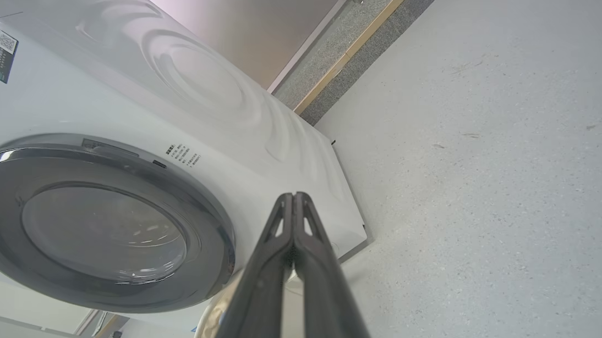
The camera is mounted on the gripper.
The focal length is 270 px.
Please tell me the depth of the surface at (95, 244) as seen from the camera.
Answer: 57.3 cm
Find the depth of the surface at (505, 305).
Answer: 40.6 cm
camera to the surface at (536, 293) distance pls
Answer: 38.5 cm
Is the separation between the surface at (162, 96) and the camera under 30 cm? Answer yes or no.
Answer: no
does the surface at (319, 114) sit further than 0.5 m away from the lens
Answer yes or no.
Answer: yes
